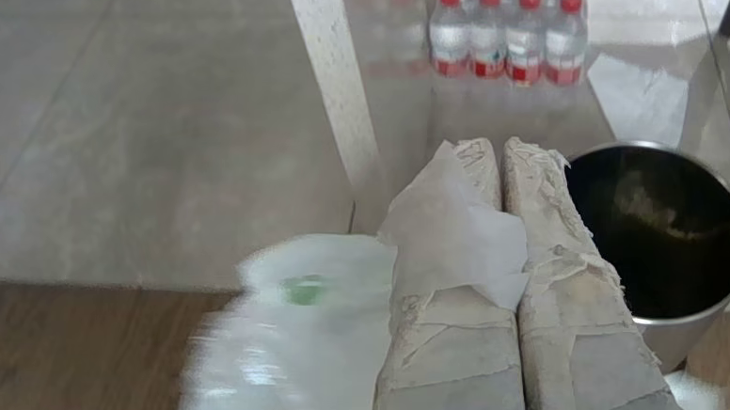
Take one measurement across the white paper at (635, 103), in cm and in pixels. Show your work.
True span ~ 15.5 cm
Endpoints: (595, 92), (684, 117)
Span in pixels = sqrt((684 - 595)**2 + (117 - 92)**2) = 92 px
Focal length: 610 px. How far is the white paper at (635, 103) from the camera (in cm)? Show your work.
Distance = focal length * true span / span in pixels = 610 * 15.5 / 92 = 102.8 cm
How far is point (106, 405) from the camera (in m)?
0.800
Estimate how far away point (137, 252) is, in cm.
92.8
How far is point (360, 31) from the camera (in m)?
0.529
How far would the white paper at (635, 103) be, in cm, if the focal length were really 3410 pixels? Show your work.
Distance = focal length * true span / span in pixels = 3410 * 15.5 / 92 = 574.5 cm
